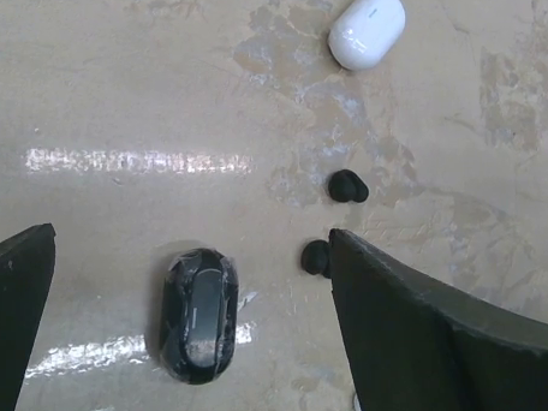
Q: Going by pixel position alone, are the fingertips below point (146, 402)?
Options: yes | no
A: no
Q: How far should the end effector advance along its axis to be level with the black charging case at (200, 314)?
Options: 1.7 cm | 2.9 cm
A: 1.7 cm
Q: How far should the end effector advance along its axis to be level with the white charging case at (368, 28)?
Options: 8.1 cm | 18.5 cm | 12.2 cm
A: 18.5 cm
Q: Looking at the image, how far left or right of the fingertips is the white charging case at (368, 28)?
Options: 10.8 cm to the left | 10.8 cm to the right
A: 10.8 cm to the right
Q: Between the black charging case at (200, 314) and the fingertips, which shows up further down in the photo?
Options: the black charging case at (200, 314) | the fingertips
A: the black charging case at (200, 314)
